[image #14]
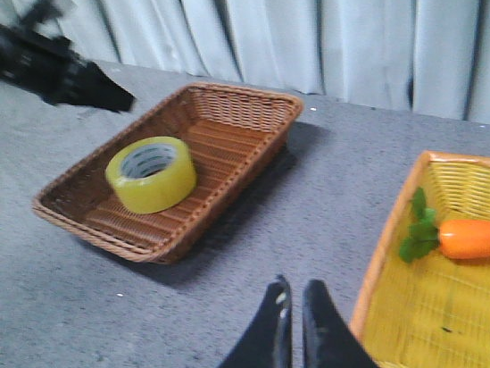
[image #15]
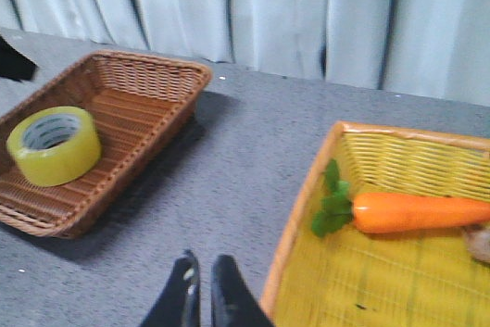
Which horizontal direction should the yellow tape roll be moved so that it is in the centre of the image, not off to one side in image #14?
right
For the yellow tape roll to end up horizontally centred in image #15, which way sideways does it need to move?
right
